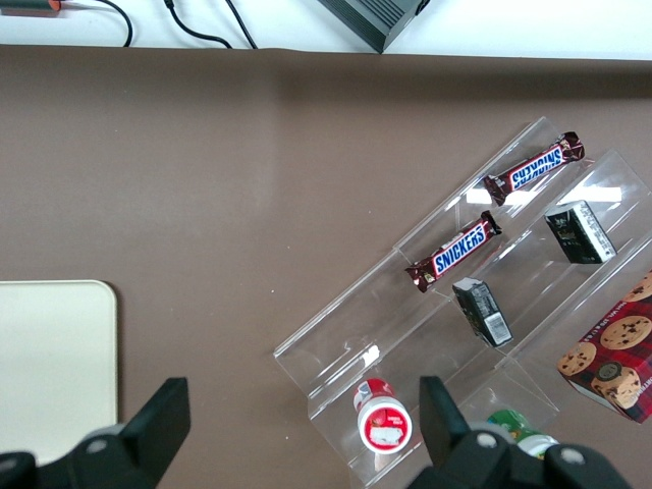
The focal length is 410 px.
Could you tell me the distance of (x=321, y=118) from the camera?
59.7 cm

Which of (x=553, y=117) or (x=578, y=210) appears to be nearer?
(x=578, y=210)

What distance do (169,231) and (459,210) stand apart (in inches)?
16.65

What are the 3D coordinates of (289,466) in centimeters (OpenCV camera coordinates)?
(-6.1, 32.5, 58.7)

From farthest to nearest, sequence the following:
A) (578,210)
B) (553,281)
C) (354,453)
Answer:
(553,281) → (354,453) → (578,210)

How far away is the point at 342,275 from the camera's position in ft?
1.939

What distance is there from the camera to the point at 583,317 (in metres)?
0.555

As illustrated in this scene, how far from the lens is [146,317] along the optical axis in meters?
0.581

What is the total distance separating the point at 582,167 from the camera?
0.578 m

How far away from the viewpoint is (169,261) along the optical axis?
0.583m

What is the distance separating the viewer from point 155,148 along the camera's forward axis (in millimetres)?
587

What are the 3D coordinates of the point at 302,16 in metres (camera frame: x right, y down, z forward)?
(-0.044, -0.329, 0.594)

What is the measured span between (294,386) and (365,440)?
0.213 meters

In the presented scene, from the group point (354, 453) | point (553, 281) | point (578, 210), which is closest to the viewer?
point (578, 210)

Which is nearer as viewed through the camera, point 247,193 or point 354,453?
point 354,453

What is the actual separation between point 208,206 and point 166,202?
60 mm

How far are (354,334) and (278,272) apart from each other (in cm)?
14.1

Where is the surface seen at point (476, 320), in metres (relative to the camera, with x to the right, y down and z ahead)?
(0.161, 0.088, 0.453)

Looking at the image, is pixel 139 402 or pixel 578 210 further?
pixel 139 402

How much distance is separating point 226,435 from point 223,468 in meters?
0.047

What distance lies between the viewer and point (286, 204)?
1.939 feet

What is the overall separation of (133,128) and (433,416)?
60.0 centimetres

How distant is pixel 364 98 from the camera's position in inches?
23.68
